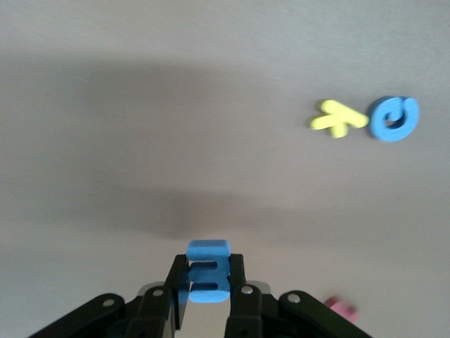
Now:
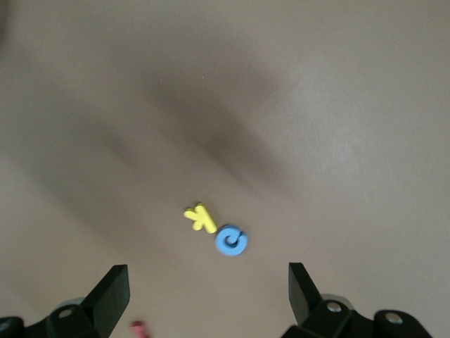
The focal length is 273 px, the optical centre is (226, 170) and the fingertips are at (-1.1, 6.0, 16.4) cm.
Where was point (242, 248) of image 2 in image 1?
[417, 116]
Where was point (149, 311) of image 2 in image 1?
[335, 286]
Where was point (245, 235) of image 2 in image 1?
[410, 98]
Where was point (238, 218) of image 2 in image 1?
[385, 82]
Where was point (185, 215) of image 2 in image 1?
[315, 127]
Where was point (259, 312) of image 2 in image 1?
out of view
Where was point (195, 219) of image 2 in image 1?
[330, 124]
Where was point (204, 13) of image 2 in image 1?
out of view
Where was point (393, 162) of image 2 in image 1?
out of view
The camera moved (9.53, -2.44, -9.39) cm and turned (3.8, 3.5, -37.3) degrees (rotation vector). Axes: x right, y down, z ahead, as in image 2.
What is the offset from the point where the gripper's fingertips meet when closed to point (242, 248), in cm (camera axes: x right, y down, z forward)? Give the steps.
Same point in image 1: (417, 116)
Lens distortion: small
Without the rotation = (417, 116) rotated by (-3.8, -3.5, 37.3) degrees = (383, 252)
Disparity in x = 383 - 242 = 141 px
Pixels from centre = 383 - 226 = 157 px
Depth = (focal length · move right - pixels from centre · move ahead) / disparity = (273 · 9.53 - 157 · (-9.39)) / 141 = (2601.69 - (-1474.23)) / 141 = 4075.92 / 141 = 28.9 cm
Right of the camera = (x - centre x) · depth / focal length = (242 - 226) · 28.9 / 273 = 1.7 cm
Down from the camera = (y - centre y) · depth / focal length = (248 - 170) · 28.9 / 273 = 8.3 cm
Offset = (right, down, depth) - fingertips = (1.7, 8.3, 28.9) - (-1.1, 6.0, 16.4) = (2.8, 2.3, 12.5) cm
Between the fingers? no
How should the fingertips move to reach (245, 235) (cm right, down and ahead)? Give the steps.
Same point in image 1: (410, 98)
Lens distortion: small
Without the rotation = (410, 98) rotated by (-3.8, -3.5, 37.3) degrees = (388, 234)
Disparity in x = 388 - 245 = 143 px
Pixels from centre = 388 - 226 = 162 px
Depth = (focal length · move right - pixels from centre · move ahead) / disparity = (273 · 9.53 - 162 · (-9.39)) / 143 = (2601.69 - (-1521.18)) / 143 = 4122.87 / 143 = 28.8 cm
Right of the camera = (x - centre x) · depth / focal length = (245 - 226) · 28.8 / 273 = 2.0 cm
Down from the camera = (y - centre y) · depth / focal length = (235 - 170) · 28.8 / 273 = 6.9 cm
Offset = (right, down, depth) - fingertips = (2.0, 6.9, 28.8) - (-1.1, 6.0, 16.4) = (3.1, 0.9, 12.4) cm
Between the fingers? no
